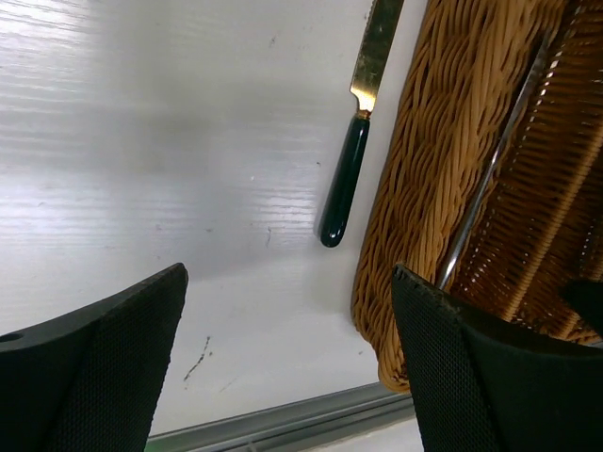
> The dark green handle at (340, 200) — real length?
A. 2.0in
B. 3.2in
B
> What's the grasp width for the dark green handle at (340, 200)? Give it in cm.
1.4cm
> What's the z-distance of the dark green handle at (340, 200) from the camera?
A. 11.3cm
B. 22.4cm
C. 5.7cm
B
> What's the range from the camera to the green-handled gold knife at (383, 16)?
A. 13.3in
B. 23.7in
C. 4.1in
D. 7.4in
D
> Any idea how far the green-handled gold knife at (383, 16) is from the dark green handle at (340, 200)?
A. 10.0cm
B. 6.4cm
A
